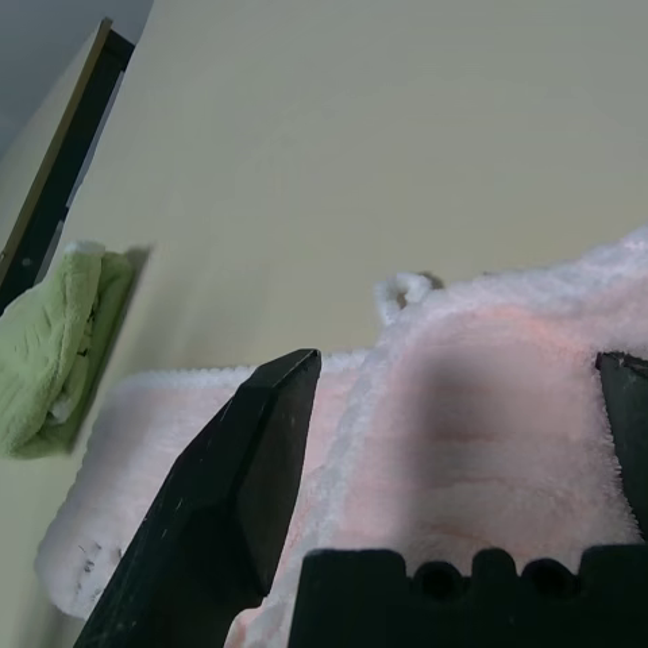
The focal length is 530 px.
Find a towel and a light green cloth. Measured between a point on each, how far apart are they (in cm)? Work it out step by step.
Towel: pixel (459, 442), depth: about 14.1 cm
Light green cloth: pixel (49, 343), depth: about 37.1 cm
Offset in the image plane: about 26.5 cm
Depth offset = 37.1 - 14.1 = 23.0 cm
Distance = sqrt(offset in the image plane^2 + depth offset^2) = sqrt(26.5^2 + 23.0^2) = 35.1 cm
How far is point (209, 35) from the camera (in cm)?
52.8
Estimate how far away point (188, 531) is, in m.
0.073
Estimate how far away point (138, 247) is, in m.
0.435
